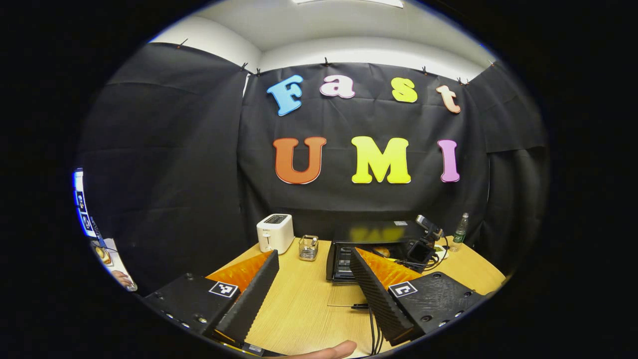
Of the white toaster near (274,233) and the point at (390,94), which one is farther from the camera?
The point at (390,94).
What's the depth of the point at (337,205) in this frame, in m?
0.783 m.
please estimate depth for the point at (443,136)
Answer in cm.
68.6 cm.
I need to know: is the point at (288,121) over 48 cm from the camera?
Yep.
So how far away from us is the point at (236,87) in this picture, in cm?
73.2 cm.
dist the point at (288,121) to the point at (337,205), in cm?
59.1 cm.
